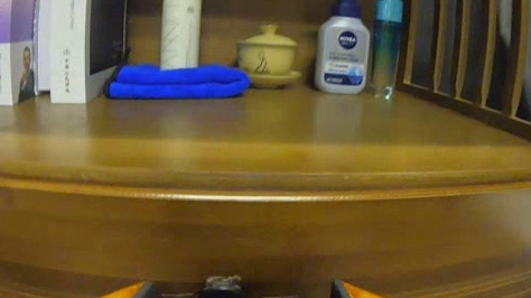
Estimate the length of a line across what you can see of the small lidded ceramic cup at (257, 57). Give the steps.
True size ≈ 7.3 cm
Endpoints: (235, 60), (298, 53)
Apparent size = sqrt((298 - 235)^2 + (60 - 53)^2) = 63 px
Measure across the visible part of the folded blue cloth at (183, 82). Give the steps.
True size ≈ 13.2 cm
Endpoints: (110, 82), (249, 82)
Apparent size = 249 - 110 = 139 px
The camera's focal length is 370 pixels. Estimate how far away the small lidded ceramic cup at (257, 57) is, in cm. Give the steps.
Depth = focal length * true size / apparent size = 370 * 7.3 / 63 = 42.9 cm
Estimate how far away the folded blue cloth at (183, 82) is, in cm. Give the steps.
Depth = focal length * true size / apparent size = 370 * 13.2 / 139 = 35.1 cm
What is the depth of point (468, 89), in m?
0.359
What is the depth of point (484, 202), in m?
0.172
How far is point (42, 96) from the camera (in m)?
0.323
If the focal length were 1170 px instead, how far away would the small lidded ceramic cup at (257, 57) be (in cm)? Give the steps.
Depth = focal length * true size / apparent size = 1170 * 7.3 / 63 = 135.6 cm
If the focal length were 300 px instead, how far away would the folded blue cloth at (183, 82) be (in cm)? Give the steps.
Depth = focal length * true size / apparent size = 300 * 13.2 / 139 = 28.5 cm
